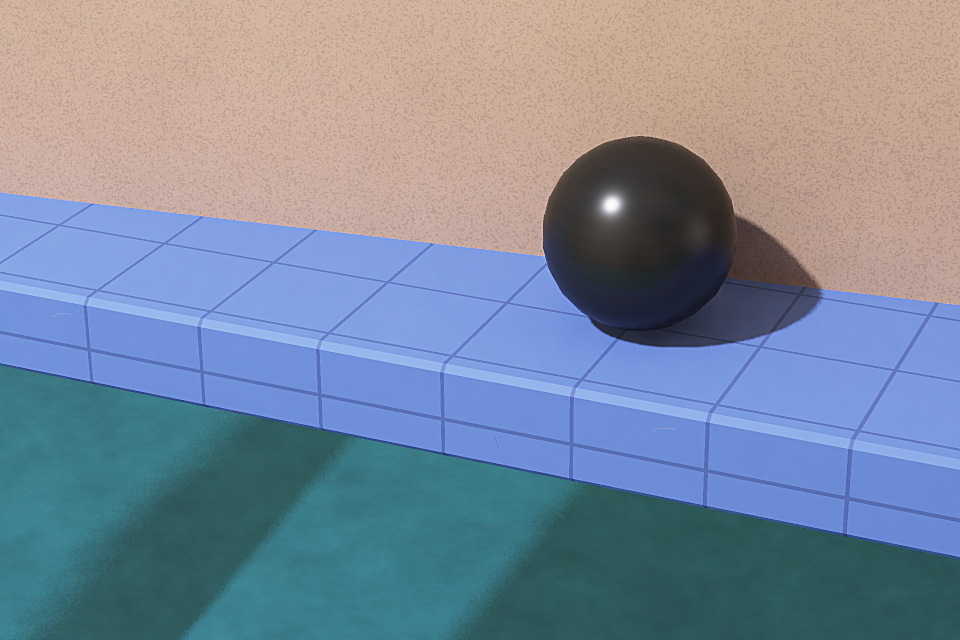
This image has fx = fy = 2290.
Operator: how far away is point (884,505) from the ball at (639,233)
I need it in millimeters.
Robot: I get 101 millimeters.
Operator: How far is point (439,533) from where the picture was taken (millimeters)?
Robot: The depth is 2017 millimeters.
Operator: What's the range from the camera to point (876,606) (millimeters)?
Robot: 1902 millimeters, roughly.
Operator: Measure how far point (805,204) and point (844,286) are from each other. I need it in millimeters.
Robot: Just about 29 millimeters.
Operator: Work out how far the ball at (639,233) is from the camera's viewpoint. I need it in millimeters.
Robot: That's 641 millimeters.
